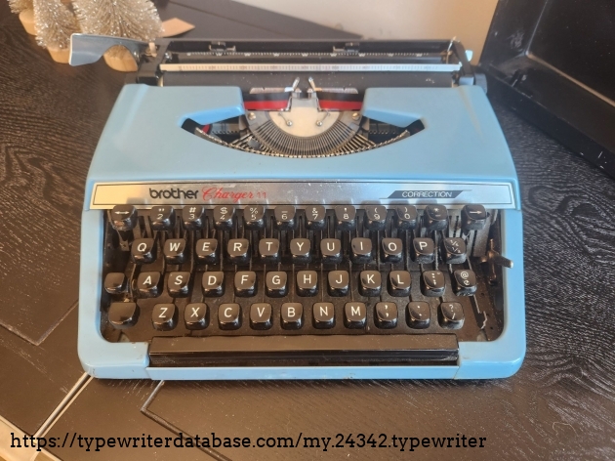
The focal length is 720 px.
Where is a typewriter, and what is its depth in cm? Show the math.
Location: (302, 215)
Opposite edges: (87, 207), (520, 227)
Span in pixels = √((520 - 87)² + (227 - 207)²) = 433 px
Physical span ≈ 29.9 cm
Distance from the camera = focal length · physical span / span in pixels = 720 · 29.9 / 433 = 49.7 cm
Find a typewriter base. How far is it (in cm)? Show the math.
Location: (142, 366)
Opposite edges: (79, 331), (524, 335)
Span in pixels = √((524 - 79)² + (335 - 331)²) = 445 px
Physical span ≈ 29.0 cm
Distance from the camera = focal length · physical span / span in pixels = 720 · 29.0 / 445 = 46.9 cm
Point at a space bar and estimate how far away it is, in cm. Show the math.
Location: (302, 349)
Opposite edges: (149, 352), (457, 349)
Span in pixels = √((457 - 149)² + (352 - 349)²) = 308 px
Physical span ≈ 19.9 cm
Distance from the camera = focal length · physical span / span in pixels = 720 · 19.9 / 308 = 46.5 cm
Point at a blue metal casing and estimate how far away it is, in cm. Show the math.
Location: (195, 158)
Opposite edges: (86, 205), (519, 205)
Span in pixels = 519 - 86 = 433 px
Physical span ≈ 30.0 cm
Distance from the camera = focal length · physical span / span in pixels = 720 · 30.0 / 433 = 49.9 cm
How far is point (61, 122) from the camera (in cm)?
63.8
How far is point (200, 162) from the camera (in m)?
0.50
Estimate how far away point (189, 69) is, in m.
0.56
